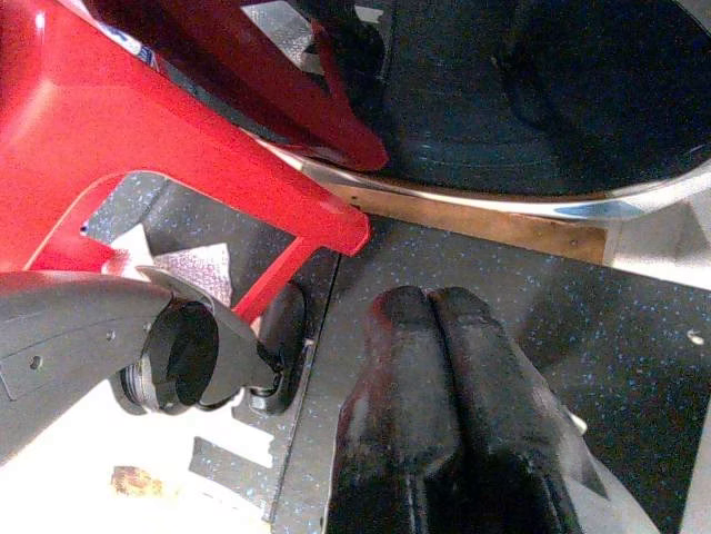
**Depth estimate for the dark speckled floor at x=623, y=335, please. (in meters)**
0.586 m, roughly.

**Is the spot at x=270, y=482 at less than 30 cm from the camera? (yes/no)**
No.

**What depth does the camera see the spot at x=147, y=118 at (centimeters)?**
It's about 27.9 cm away.

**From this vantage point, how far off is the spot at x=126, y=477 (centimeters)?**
About 72.4 cm.

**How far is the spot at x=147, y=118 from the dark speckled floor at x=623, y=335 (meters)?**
About 0.607 m apart.

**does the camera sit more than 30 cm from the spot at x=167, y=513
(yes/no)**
Yes.

